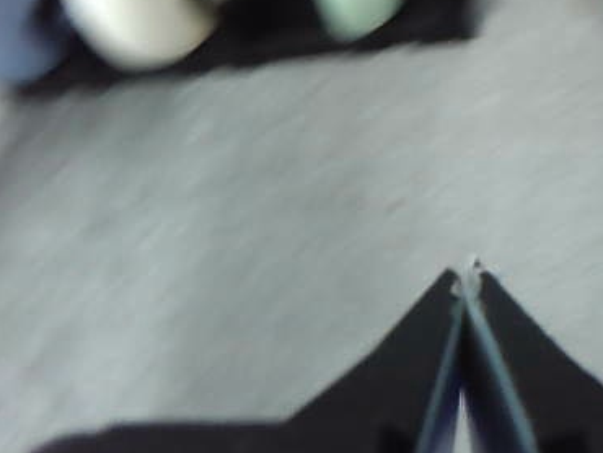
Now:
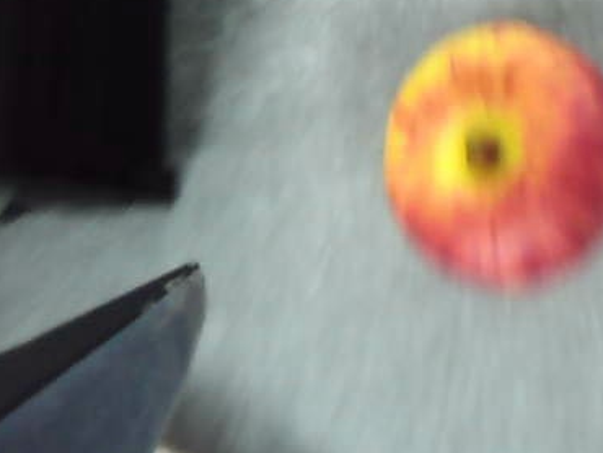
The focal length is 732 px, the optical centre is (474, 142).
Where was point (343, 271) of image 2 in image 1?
[574, 68]
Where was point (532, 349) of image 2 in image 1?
out of view
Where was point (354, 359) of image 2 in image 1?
[578, 113]
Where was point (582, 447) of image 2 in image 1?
out of view
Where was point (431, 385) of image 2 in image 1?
out of view
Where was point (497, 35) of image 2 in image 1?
out of view
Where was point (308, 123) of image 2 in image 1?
out of view
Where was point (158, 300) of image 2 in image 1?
on the gripper
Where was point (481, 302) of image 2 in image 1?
out of view
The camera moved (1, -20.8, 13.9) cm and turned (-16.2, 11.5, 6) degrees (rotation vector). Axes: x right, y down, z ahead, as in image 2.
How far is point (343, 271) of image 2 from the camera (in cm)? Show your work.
Same point in image 1: (574, 68)
Lens distortion: small
Corrected for the turn = (574, 68) rotated by (16.2, -11.5, -6) degrees = (407, -156)
Parallax in y = -156 − 271 = -427 px
Pixels from centre = -156 − 142 = -298 px
Depth = (focal length × move down − pixels from centre × move ahead) / parallax = (732 × (-20.8) − (-298) × 13.9) / (-427) = (-15225.6 − (-4142.2)) / (-427) = -11083.4 / (-427) = 26.0 cm
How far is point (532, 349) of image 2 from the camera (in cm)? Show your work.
Same point in image 1: out of view, so can't triangulate
Depth by eye ≈ 24.2 cm
